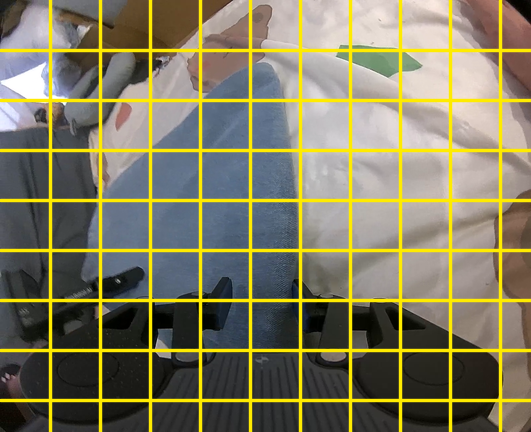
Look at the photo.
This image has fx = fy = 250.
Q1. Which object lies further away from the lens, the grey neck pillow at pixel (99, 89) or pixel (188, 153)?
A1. That's the grey neck pillow at pixel (99, 89).

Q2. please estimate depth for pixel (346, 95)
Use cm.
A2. Depth: 16.0 centimeters.

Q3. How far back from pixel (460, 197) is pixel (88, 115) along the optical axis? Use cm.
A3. Looks like 42.4 centimeters.

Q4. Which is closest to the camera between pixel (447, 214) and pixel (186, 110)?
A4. Pixel (447, 214).

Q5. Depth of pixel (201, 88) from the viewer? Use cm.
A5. Roughly 31.8 centimeters from the viewpoint.

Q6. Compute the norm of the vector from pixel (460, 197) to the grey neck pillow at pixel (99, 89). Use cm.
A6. I'd say 78.9 centimeters.

